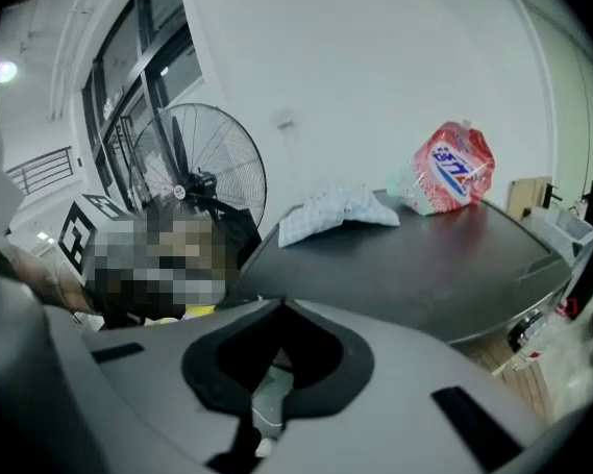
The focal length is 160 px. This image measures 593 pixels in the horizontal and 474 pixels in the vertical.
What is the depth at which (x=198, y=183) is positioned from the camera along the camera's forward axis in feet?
2.08

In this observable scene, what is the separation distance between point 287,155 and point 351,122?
14.06 inches

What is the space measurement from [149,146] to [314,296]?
2.29 metres

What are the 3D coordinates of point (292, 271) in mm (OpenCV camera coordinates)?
(-7, 61, 277)

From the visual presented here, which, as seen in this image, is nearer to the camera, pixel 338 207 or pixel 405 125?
pixel 338 207

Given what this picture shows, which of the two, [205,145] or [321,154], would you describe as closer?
[205,145]

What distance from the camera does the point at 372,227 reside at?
1.054 feet

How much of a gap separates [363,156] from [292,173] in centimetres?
36.7

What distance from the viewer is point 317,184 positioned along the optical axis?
0.79 meters

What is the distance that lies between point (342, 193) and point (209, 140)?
0.59 metres

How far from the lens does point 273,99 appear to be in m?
0.61

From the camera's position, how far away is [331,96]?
0.56 metres

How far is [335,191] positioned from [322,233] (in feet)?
0.59

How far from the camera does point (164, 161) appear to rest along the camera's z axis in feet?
4.16

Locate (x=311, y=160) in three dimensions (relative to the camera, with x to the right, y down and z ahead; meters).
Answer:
(0.077, -0.382, 0.738)

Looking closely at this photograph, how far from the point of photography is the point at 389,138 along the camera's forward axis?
1.937 feet

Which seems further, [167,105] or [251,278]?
[167,105]

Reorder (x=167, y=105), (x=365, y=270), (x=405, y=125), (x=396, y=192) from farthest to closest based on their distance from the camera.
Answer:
1. (x=167, y=105)
2. (x=405, y=125)
3. (x=396, y=192)
4. (x=365, y=270)

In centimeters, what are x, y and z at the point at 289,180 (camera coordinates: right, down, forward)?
(-3.8, -30.6, 82.0)

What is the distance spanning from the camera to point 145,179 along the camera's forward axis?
146.2cm

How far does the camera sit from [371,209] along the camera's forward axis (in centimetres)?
32.3

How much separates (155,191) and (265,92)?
6.210 ft

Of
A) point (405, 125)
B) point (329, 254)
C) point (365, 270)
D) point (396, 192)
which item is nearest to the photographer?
point (365, 270)
